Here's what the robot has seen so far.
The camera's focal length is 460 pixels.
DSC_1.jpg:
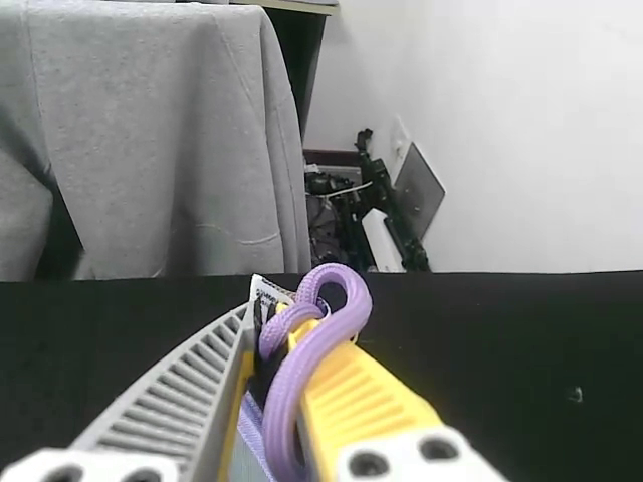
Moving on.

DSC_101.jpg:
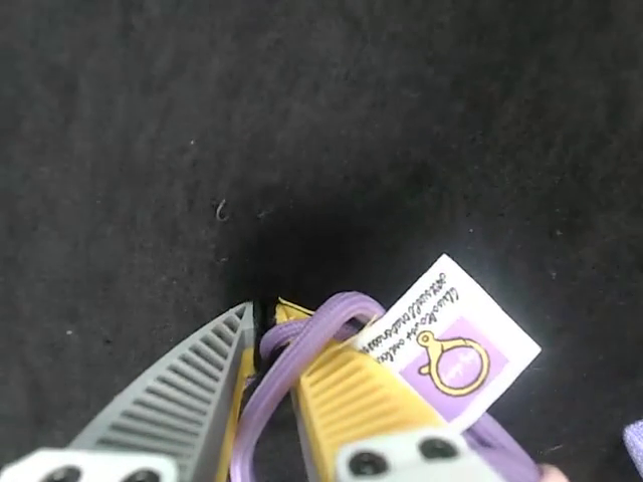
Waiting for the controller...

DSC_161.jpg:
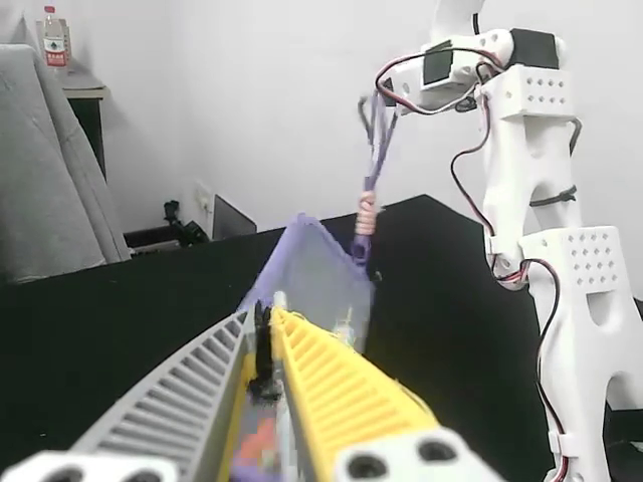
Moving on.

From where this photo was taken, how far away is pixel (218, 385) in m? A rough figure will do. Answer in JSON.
{"value_m": 0.10}
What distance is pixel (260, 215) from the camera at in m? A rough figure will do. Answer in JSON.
{"value_m": 1.53}
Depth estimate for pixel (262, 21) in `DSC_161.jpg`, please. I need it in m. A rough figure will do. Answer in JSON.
{"value_m": 1.27}
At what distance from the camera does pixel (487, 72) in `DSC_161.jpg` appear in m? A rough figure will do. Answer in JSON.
{"value_m": 0.37}
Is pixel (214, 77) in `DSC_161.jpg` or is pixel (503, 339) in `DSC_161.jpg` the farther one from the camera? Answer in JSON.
{"value": "pixel (214, 77) in `DSC_161.jpg`"}
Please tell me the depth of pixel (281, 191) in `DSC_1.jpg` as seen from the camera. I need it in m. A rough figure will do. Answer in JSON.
{"value_m": 0.63}
